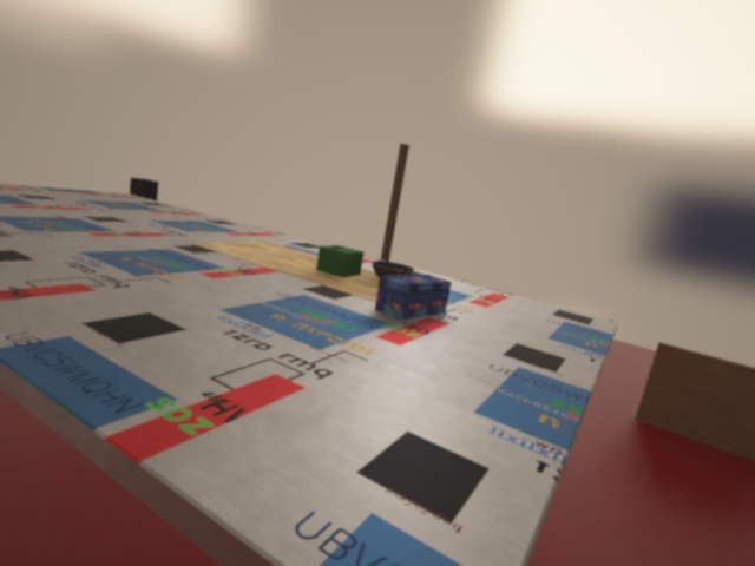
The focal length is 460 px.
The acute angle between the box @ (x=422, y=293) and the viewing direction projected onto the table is 43 degrees.
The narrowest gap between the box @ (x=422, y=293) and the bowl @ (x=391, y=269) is 14 cm.
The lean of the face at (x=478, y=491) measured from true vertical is 90 degrees.
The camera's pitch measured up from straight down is 78 degrees.
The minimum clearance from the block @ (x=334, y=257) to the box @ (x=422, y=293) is 20 cm.
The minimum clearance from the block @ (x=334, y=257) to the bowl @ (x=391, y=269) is 2 cm.
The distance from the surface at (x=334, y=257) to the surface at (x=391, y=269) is 12 cm.
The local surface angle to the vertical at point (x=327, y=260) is 0 degrees.
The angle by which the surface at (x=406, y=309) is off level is 89 degrees.
